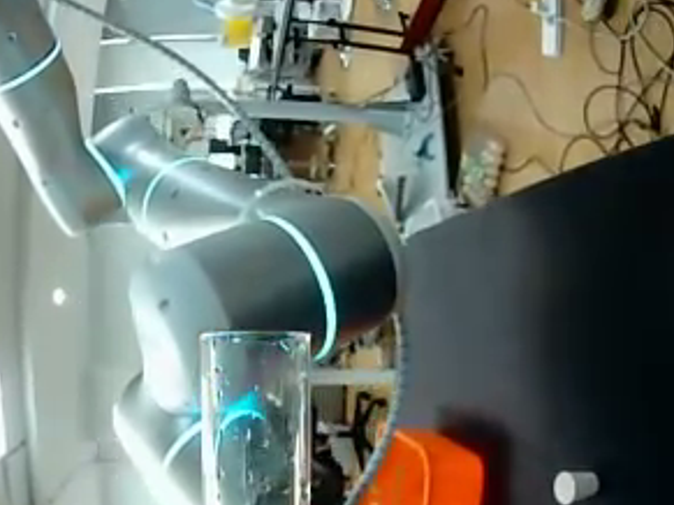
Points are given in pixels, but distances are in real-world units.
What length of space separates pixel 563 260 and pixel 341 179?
396.6cm

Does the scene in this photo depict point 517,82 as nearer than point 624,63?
No

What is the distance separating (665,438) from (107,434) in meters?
5.379

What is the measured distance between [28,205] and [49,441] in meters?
2.009

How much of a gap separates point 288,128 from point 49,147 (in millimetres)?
4299

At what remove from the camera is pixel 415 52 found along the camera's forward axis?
2.377 metres

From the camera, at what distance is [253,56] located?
4898mm

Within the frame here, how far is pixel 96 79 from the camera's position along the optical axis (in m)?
5.114

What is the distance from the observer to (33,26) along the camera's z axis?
15.47 inches

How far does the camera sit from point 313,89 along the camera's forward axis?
4.816 m

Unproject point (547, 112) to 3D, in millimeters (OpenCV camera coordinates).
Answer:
(700, -484, 1484)

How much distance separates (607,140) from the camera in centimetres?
121.4

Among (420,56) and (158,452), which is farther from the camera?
(420,56)

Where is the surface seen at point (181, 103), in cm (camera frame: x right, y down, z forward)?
(-63.5, -66.6, 198.8)

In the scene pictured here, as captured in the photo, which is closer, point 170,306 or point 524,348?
point 170,306

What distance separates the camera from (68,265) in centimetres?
423.9

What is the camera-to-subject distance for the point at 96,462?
4.484 metres
